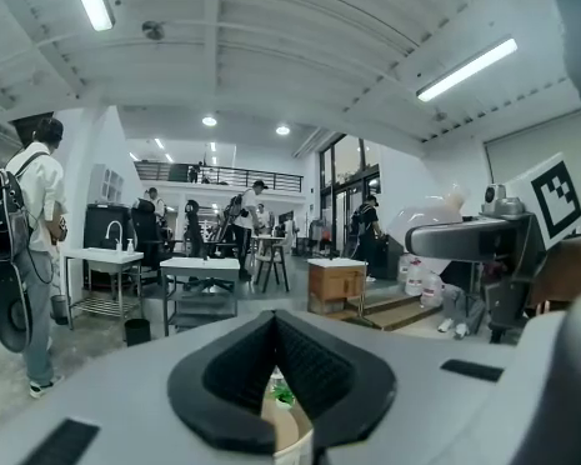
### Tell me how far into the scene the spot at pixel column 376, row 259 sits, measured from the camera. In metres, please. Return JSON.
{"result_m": 3.26}

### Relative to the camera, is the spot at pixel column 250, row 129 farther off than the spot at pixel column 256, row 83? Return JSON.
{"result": true}

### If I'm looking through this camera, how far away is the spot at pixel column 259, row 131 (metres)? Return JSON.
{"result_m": 6.62}

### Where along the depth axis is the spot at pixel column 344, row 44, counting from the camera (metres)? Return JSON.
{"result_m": 1.27}

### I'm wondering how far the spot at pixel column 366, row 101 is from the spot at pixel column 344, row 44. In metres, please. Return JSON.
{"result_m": 0.87}

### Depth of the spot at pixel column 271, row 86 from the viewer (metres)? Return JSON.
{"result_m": 1.91}

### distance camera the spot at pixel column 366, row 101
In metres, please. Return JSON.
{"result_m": 2.01}

